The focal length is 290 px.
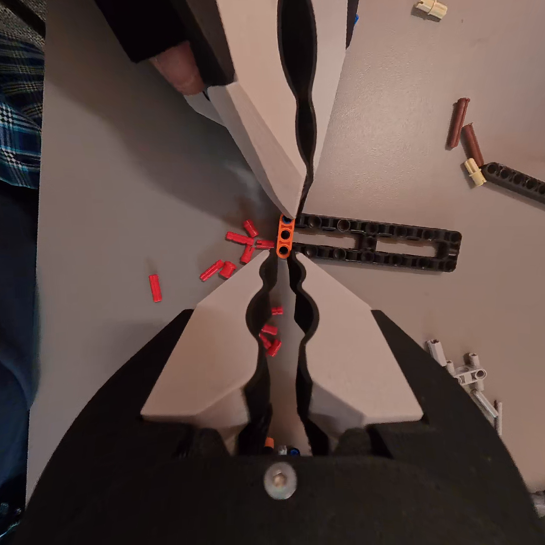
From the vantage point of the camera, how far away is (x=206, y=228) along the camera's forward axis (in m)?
0.17

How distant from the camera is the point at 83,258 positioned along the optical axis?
0.17m

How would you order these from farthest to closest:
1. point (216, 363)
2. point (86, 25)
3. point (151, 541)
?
point (86, 25)
point (216, 363)
point (151, 541)

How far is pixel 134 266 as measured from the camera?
0.17 m

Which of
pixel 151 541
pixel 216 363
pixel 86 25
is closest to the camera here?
pixel 151 541

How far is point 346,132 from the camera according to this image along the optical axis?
6.26 inches

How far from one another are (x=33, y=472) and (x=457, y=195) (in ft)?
1.02

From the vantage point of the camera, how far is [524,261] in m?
0.17

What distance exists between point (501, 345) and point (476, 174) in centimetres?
10.7

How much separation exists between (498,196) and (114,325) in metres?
0.24

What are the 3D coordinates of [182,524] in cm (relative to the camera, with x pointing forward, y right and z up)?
(4.3, -1.4, -3.9)

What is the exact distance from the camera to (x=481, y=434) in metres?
0.06

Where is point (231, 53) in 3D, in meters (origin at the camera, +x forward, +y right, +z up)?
(0.082, -0.011, 0.060)

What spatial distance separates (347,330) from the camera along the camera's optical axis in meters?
0.09

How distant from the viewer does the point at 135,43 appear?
9.8cm

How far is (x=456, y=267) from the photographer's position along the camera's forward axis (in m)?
0.17

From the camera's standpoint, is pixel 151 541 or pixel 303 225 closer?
pixel 151 541

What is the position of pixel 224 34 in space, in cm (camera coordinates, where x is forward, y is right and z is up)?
(7.9, -1.2, 6.3)

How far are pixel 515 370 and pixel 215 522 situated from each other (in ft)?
0.70

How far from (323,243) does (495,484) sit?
0.428ft

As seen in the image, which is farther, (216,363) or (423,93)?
(423,93)

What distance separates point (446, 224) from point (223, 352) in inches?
6.02
